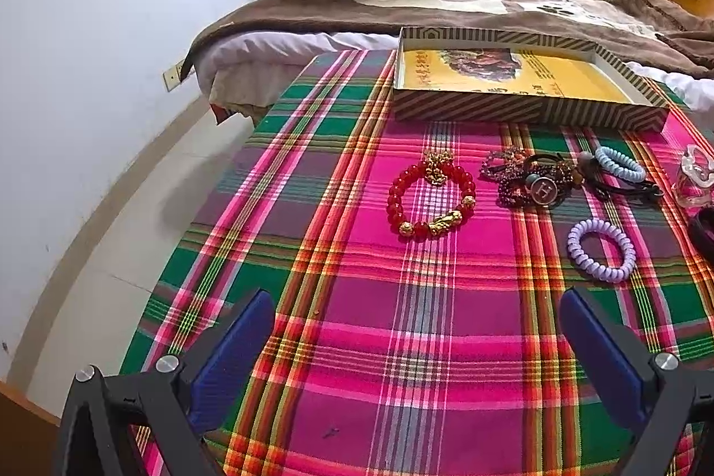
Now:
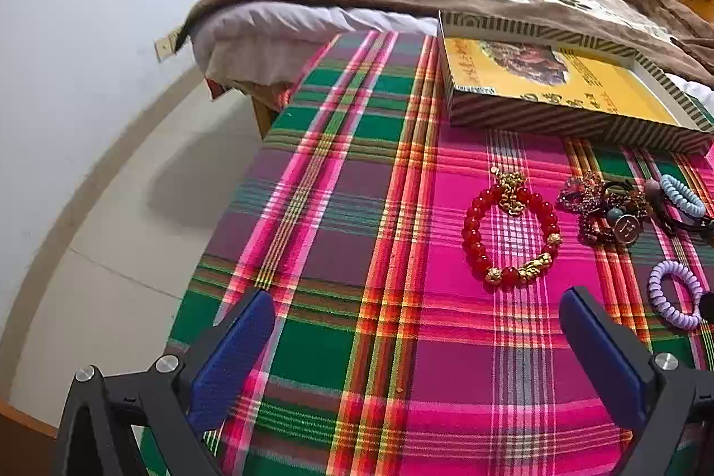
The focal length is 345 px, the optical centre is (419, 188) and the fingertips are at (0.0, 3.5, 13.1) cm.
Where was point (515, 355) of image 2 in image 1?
[418, 291]
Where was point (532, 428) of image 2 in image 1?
[426, 354]
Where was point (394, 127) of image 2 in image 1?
[348, 125]
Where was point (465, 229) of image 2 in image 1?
[390, 196]
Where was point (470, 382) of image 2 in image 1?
[375, 310]
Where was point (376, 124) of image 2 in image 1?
[334, 124]
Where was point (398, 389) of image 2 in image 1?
[315, 311]
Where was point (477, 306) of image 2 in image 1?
[391, 252]
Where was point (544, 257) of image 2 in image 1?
[454, 214]
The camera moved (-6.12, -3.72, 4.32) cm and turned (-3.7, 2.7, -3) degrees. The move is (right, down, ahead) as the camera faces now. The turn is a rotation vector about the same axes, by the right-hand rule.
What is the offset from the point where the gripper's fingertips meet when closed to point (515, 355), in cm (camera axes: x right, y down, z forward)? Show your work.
Same point in image 1: (418, 291)
Lens distortion: too large to triangulate
Depth ≈ 15.5 cm
Right of the camera ≈ 4.9 cm
Down from the camera ≈ 8.4 cm
From the fingertips = (right, down, depth) − fingertips = (4.9, 8.4, 15.5) − (0.0, 3.5, 13.1) = (4.9, 4.9, 2.4) cm
If I closed now, would that point be between the fingertips? no
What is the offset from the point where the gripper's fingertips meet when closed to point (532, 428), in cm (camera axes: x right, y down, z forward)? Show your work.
Same point in image 1: (426, 354)
Lens distortion: too large to triangulate
Depth ≈ 12.6 cm
Right of the camera ≈ 5.3 cm
Down from the camera ≈ 11.2 cm
From the fingertips = (right, down, depth) − fingertips = (5.3, 11.2, 12.6) − (0.0, 3.5, 13.1) = (5.3, 7.7, -0.5) cm
If I closed now, would that point be between the fingertips? no
